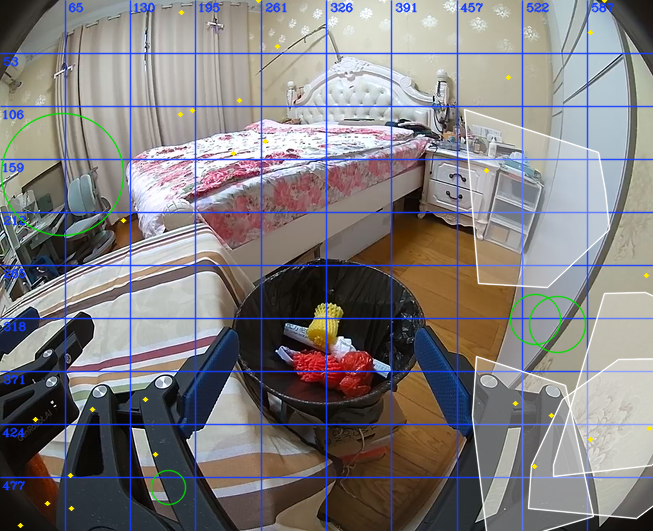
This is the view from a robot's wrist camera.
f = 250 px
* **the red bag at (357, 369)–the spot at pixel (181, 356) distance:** 23.6 cm
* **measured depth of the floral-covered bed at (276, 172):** 82.9 cm
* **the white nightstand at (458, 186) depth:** 148.6 cm
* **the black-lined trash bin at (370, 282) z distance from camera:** 42.3 cm
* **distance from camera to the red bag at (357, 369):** 33.9 cm
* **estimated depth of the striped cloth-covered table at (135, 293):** 28.4 cm
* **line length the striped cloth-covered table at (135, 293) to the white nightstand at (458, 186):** 177.0 cm
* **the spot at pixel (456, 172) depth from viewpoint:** 145.4 cm
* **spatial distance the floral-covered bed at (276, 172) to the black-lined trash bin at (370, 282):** 59.2 cm
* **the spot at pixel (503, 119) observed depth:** 133.9 cm
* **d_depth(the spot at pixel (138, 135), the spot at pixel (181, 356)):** 165.4 cm
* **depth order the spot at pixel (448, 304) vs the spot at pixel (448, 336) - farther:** The spot at pixel (448, 304)
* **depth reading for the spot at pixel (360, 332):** 41.9 cm
